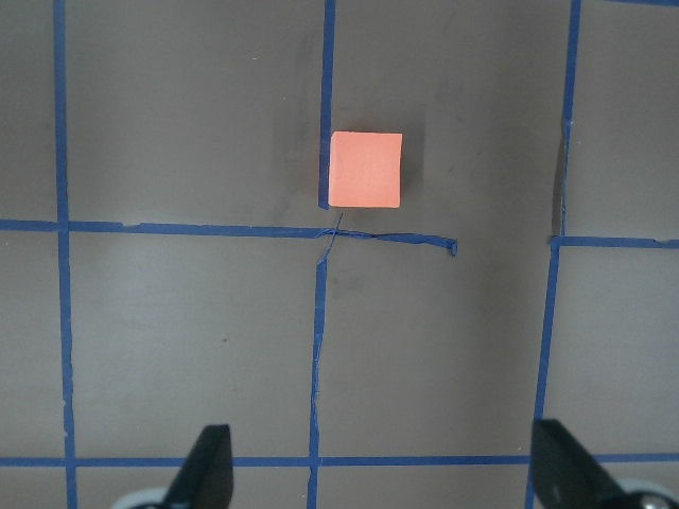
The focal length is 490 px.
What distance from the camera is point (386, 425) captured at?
20.23 inches

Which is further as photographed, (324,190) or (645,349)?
(645,349)

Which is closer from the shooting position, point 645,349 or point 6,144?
point 6,144

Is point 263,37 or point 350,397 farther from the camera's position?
point 350,397

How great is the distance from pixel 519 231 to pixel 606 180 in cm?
10.1

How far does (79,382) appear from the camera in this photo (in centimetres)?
48.4

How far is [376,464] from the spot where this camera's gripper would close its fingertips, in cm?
39.5

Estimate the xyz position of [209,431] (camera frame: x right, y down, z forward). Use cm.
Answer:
(-3.7, 5.0, 14.0)

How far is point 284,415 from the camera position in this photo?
1.653ft

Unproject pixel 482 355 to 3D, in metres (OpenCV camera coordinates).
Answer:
(0.146, 0.103, 0.511)

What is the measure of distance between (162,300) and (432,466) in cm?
32.9

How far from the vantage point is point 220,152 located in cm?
46.3

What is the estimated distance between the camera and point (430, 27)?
46.0 centimetres

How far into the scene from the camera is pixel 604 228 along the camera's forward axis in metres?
0.501

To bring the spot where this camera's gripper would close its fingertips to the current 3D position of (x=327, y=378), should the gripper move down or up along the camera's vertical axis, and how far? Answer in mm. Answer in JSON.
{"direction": "down", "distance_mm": 67}

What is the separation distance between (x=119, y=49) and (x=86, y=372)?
30.9 centimetres

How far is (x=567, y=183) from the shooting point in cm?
49.1

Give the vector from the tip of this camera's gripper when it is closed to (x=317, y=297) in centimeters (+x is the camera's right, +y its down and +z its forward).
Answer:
(-3.5, -1.7, 32.9)

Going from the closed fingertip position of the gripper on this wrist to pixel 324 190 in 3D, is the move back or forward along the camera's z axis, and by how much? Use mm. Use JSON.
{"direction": "forward", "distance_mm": 315}

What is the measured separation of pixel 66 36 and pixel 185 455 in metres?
0.415

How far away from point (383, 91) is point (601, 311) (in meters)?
0.318

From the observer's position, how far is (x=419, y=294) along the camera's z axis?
1.630 feet

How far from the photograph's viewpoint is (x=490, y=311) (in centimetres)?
50.5

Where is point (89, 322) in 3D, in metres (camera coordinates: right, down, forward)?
(-0.244, 0.065, 0.476)

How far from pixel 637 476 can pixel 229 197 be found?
53.5 cm
